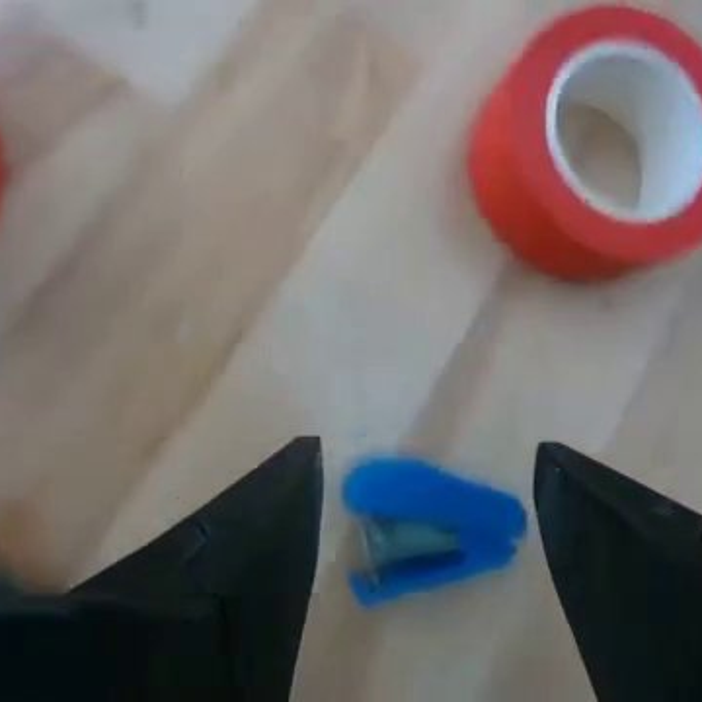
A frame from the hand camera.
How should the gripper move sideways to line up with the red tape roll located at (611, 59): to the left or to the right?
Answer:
right
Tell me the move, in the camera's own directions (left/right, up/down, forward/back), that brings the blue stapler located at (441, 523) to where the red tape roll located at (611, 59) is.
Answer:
right by 42 mm; up by 107 mm; forward by 12 mm
